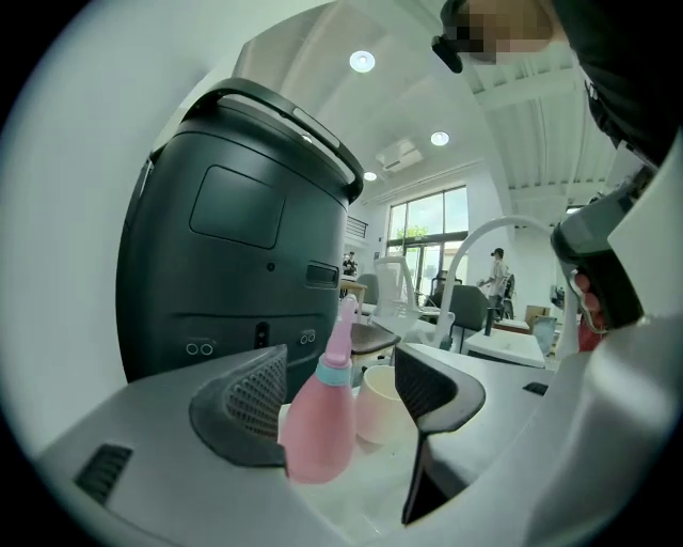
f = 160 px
> Tell me the distance between the cup at (379, 404) and pixel (232, 208). Give it in mm. A rough figure will do. Say it as you would aloud.
Three hundred eighty-one millimetres.
> In this picture, how far from the camera is the cup at (379, 404), in mm? A rough figure will do. Say it as you would aloud.
One hundred seventy-five millimetres.
> Pick the nearer of pixel (381, 130) and pixel (474, 288).
Pixel (474, 288).
